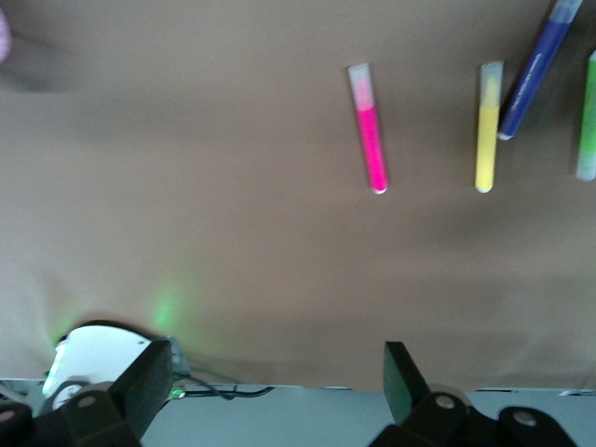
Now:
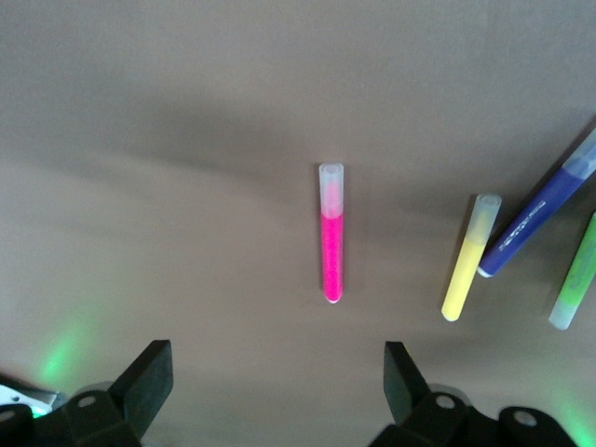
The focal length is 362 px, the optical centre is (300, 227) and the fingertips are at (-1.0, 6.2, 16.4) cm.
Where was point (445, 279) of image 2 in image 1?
[472, 150]
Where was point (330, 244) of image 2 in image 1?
[369, 136]
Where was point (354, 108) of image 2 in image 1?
[367, 13]
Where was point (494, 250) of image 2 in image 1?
[508, 111]
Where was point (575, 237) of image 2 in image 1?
[580, 82]
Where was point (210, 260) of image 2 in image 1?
[276, 177]
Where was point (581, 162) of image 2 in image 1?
[563, 9]
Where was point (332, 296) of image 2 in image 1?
[379, 186]
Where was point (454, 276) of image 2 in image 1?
[479, 146]
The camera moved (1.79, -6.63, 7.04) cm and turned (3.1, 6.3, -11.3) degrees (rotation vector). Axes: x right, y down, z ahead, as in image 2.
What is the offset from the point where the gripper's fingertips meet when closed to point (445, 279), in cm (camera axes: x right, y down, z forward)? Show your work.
In image 1: (472, 150)
Lens distortion: small
Without the rotation = (472, 150) rotated by (-3.1, -6.3, 11.3) degrees = (434, 203)
Shift in y = 203 - 279 = -76 px
Pixels from centre = 203 - 227 = -24 px
Depth = (focal length × move down - pixels from centre × move ahead) / shift = (362 × (-6.63) - (-24) × 7.04) / (-76) = (-2400.06 - (-168.96)) / (-76) = -2231.1 / (-76) = 29.4 cm
Right of the camera = (x - centre x) × depth / focal length = (445 - 300) × 29.4 / 362 = 11.8 cm
Down from the camera = (y - centre y) × depth / focal length = (279 - 227) × 29.4 / 362 = 4.2 cm
From the fingertips = (right, down, depth) - fingertips = (11.8, 4.2, 29.4) - (-1.0, 6.2, 16.4) = (12.8, -2.0, 13.0) cm
Between the fingers? no
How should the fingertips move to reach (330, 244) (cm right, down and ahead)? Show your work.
In image 1: (369, 136)
Lens distortion: small
Without the rotation = (369, 136) rotated by (-3.1, -6.3, 11.3) degrees = (342, 169)
Shift in y = 169 - 244 = -75 px
Pixels from centre = 169 - 227 = -58 px
Depth = (focal length × move down - pixels from centre × move ahead) / shift = (362 × (-6.63) - (-58) × 7.04) / (-75) = (-2400.06 - (-408.32)) / (-75) = -1991.74 / (-75) = 26.6 cm
Right of the camera = (x - centre x) × depth / focal length = (330 - 300) × 26.6 / 362 = 2.2 cm
Down from the camera = (y - centre y) × depth / focal length = (244 - 227) × 26.6 / 362 = 1.2 cm
From the fingertips = (right, down, depth) - fingertips = (2.2, 1.2, 26.6) - (-1.0, 6.2, 16.4) = (3.2, -5.0, 10.2) cm
Between the fingers? no
